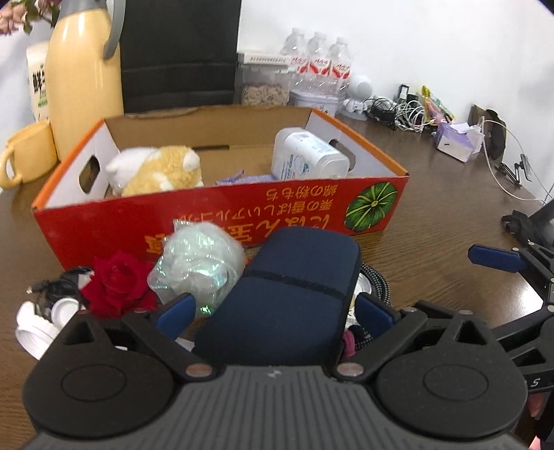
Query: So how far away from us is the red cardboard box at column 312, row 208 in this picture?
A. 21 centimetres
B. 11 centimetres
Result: A
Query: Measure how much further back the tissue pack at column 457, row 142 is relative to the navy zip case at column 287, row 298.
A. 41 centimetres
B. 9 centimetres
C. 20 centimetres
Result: A
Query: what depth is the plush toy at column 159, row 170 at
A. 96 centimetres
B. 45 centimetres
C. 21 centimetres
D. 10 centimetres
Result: C
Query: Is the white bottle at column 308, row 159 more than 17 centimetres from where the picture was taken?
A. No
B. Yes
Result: B
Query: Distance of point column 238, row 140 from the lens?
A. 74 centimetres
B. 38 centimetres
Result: B
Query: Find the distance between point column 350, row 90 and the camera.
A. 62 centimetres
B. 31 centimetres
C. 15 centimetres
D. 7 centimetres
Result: A
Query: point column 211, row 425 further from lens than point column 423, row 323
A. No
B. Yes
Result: A
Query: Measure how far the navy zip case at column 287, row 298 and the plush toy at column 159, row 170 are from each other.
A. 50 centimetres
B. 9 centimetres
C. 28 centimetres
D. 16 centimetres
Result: D
